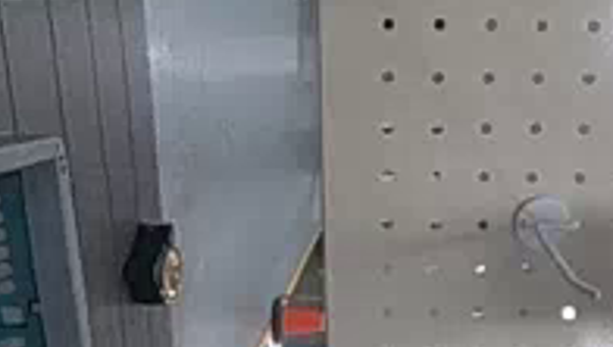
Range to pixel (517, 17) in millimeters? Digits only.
383
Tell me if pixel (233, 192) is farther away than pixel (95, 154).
yes
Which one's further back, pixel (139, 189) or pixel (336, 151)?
pixel (139, 189)
